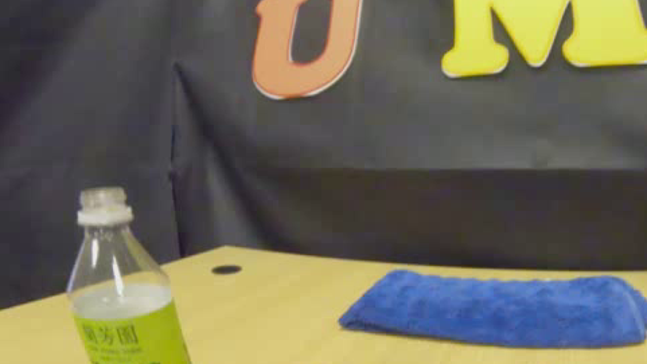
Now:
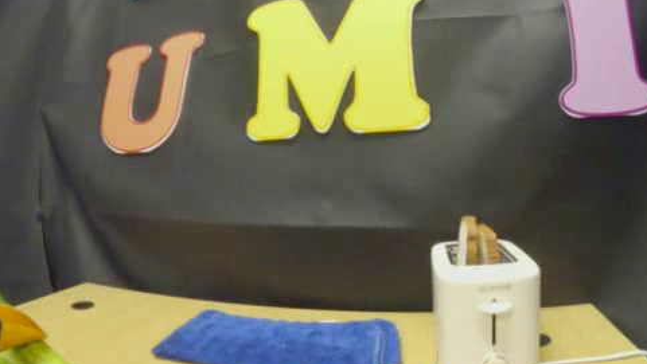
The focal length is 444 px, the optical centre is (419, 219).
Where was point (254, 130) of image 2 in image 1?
[452, 65]
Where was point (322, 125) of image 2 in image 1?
[536, 58]
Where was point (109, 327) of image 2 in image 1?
[266, 294]
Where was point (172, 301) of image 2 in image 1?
[339, 264]
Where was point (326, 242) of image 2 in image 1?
[544, 189]
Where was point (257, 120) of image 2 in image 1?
[455, 54]
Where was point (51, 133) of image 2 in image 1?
[188, 85]
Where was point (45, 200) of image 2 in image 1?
[176, 157]
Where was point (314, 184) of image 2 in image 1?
[526, 123]
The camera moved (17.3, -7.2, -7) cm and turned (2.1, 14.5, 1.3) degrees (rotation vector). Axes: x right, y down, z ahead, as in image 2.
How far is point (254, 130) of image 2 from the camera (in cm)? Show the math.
Match in image 1: (452, 65)
Lens distortion: too large to triangulate
Estimated depth ≈ 74.4 cm
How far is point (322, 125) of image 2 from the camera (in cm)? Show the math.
Match in image 1: (536, 58)
Lens distortion: too large to triangulate
Estimated depth ≈ 71.0 cm
